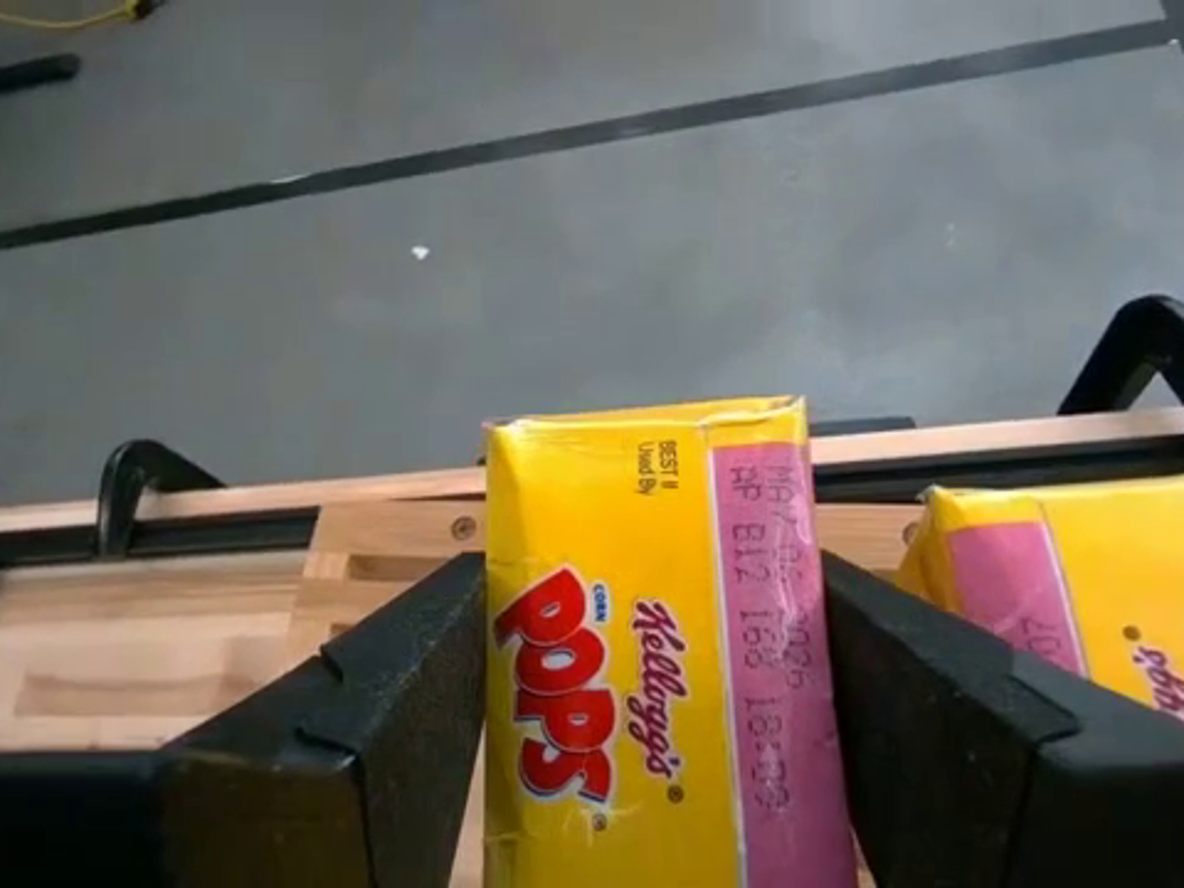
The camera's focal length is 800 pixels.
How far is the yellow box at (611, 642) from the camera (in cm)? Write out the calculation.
True size ≈ 3.8 cm
Edges: (489, 642), (825, 642)
Apparent size = 825 - 489 = 336 px
Distance from the camera = focal length * true size / apparent size = 800 * 3.8 / 336 = 9.0 cm
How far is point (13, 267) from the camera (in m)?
2.126
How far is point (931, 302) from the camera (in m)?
1.411
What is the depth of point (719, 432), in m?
0.095
